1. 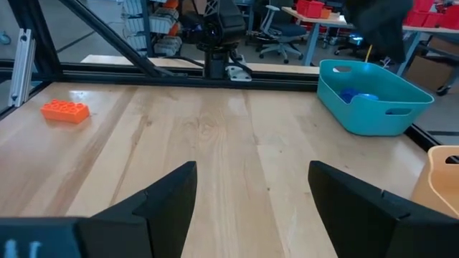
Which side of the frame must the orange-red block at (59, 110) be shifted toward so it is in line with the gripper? right
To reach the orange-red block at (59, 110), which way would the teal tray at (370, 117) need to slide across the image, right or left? left
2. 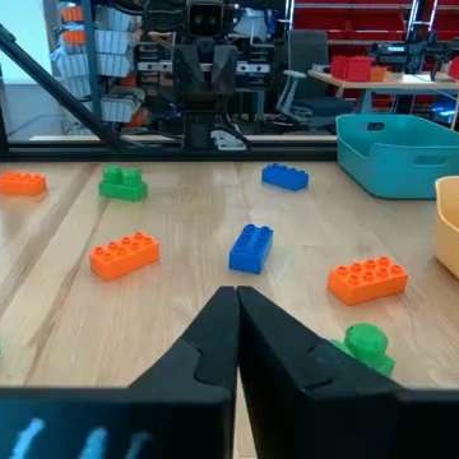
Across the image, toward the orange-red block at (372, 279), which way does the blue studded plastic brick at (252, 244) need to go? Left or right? right
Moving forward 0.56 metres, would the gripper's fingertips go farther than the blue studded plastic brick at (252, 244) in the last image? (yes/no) yes
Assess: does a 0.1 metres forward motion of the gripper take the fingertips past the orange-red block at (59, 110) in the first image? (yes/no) no
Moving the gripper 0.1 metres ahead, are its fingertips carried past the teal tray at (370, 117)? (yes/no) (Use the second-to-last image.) no
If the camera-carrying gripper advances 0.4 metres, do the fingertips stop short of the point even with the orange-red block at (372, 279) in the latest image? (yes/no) no
